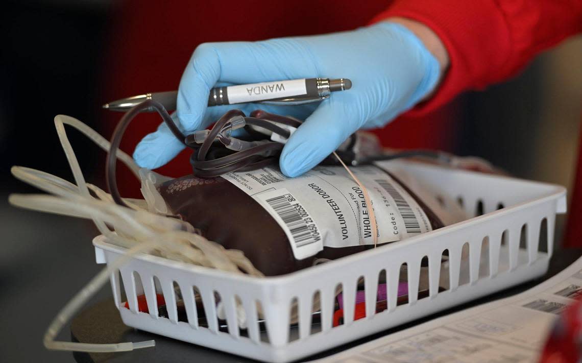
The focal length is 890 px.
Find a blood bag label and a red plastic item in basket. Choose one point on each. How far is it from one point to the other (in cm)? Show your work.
Blood bag label: at (334, 207), depth ≈ 45.9 cm
Red plastic item in basket: at (144, 303), depth ≈ 45.9 cm
Offset in the image plane ≈ 10.9 cm
Depth offset = 45.9 − 45.9 = 0.0 cm
Straight-line distance = √(offset in the image plane² + depth offset²) = √(10.9² + 0.0²) = 10.9 cm
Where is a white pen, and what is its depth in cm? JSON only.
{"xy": [249, 94], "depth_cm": 48.7}
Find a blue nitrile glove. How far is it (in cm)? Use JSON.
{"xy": [326, 56], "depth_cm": 53.1}
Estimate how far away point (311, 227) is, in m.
0.442
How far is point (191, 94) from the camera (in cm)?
48.7
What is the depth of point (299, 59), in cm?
52.5
